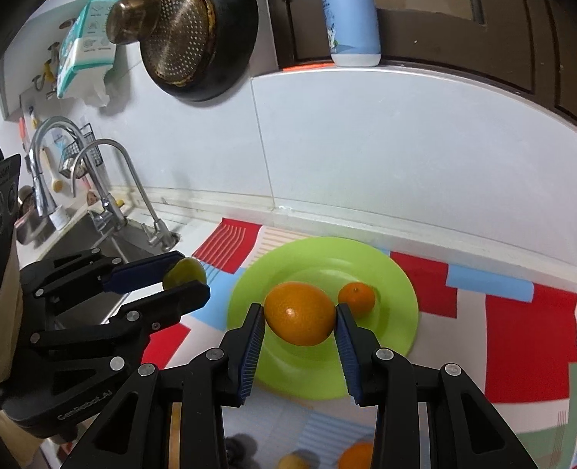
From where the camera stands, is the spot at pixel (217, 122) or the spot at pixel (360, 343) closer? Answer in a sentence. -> Of the two, the spot at pixel (217, 122) and the spot at pixel (360, 343), the one nearest the camera is the spot at pixel (360, 343).
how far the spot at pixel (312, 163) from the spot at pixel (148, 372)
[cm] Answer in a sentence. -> Taking depth into account, the spot at pixel (312, 163) and the spot at pixel (148, 372) are 29.0 centimetres apart.
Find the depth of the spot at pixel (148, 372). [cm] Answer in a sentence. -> The spot at pixel (148, 372) appears at a camera distance of 6.1 centimetres.
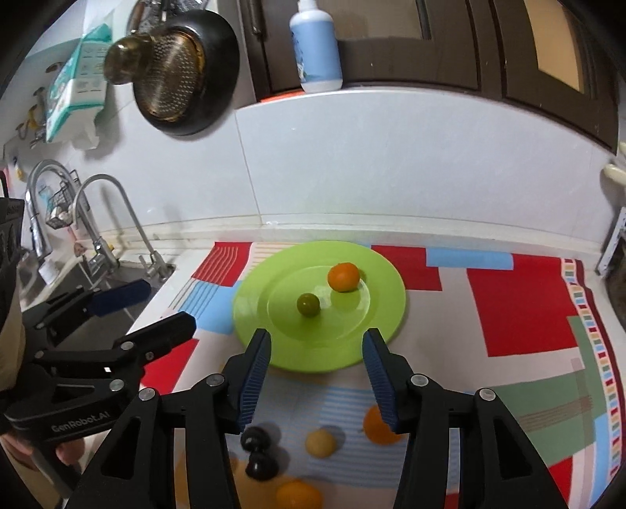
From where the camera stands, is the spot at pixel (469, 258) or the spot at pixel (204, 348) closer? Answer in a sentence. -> Of the two, the spot at pixel (469, 258) and the spot at pixel (204, 348), the one nearest the camera is the spot at pixel (204, 348).
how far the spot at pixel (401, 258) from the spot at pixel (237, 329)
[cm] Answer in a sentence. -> Taking depth into account, the spot at pixel (401, 258) and the spot at pixel (237, 329) are 25.0 centimetres apart.
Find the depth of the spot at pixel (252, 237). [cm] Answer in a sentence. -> The spot at pixel (252, 237) appears at a camera distance of 42.1 centimetres.
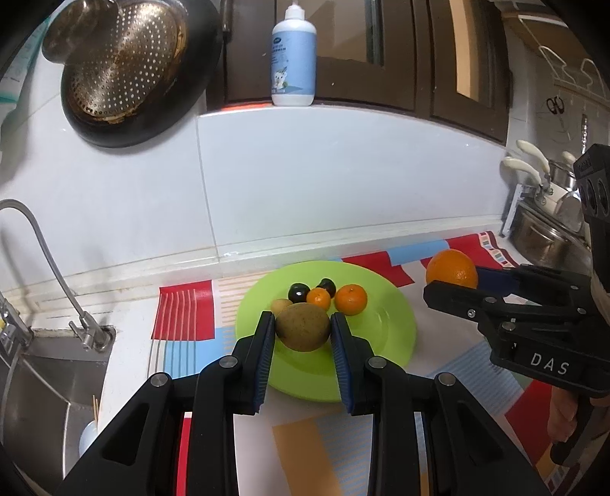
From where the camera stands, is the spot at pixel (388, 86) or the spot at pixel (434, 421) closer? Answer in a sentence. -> Of the two, the spot at pixel (388, 86) and the spot at pixel (434, 421), the one nearest the camera is the spot at pixel (434, 421).
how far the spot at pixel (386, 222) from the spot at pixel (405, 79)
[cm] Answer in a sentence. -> Taking depth into account, the spot at pixel (386, 222) and the spot at pixel (405, 79) are 28.2 centimetres apart.
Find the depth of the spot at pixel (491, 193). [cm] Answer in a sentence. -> The spot at pixel (491, 193) appears at a camera distance of 42.6 centimetres.
